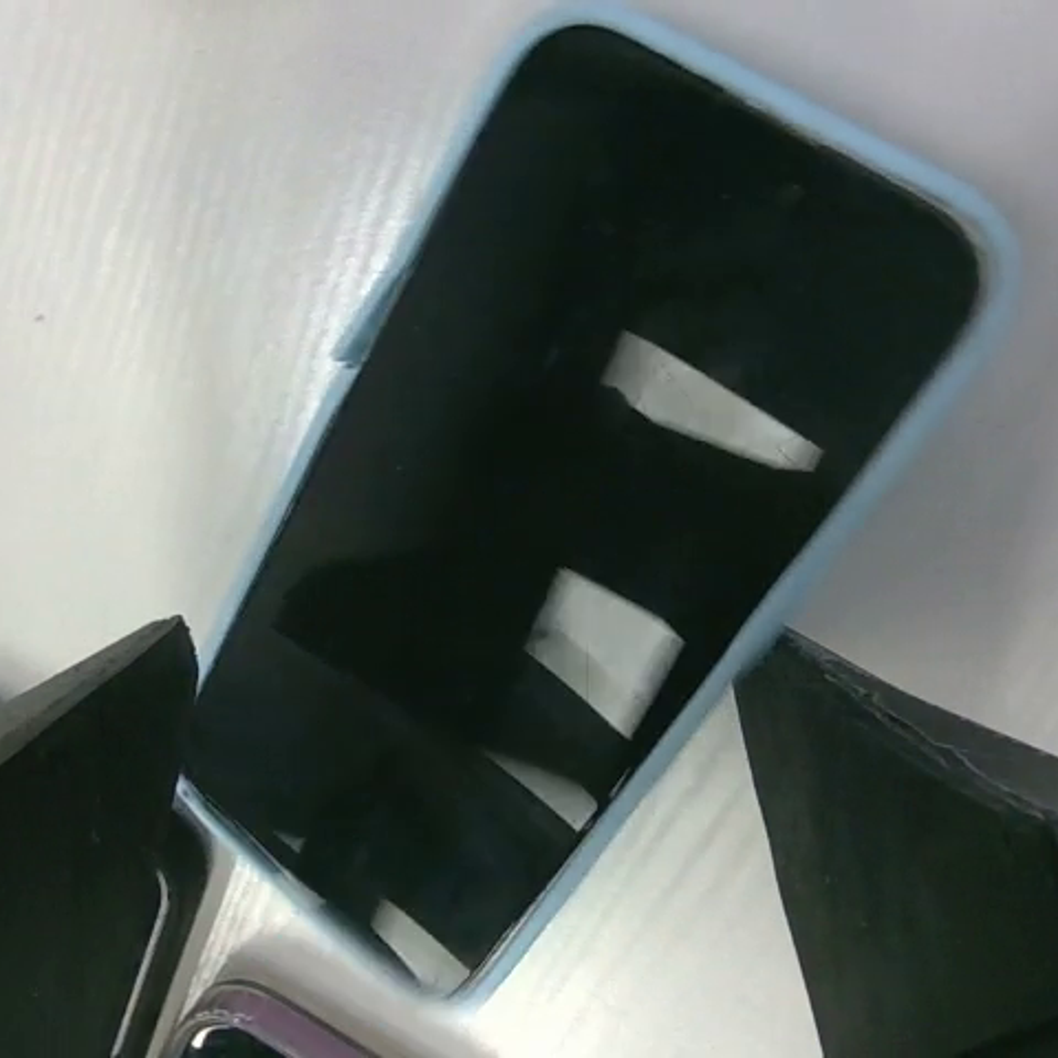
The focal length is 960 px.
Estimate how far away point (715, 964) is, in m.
0.172
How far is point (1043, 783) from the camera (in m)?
0.083
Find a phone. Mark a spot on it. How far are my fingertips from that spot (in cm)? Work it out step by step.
Where the fingertips would meet: pixel (461, 639), depth ≈ 15.0 cm
Phone: pixel (686, 309), depth ≈ 13.4 cm
Ahead = object depth - fingertip depth = 13.4 - 15.0 = -1.6 cm
Right of the fingertips ≈ 3.2 cm
Down from the fingertips ≈ -4.8 cm
Distance = √(ahead² + right² + down²) = √((-1.6)² + 3.2² + (-4.8)²) = 6.0 cm
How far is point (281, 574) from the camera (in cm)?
16.1
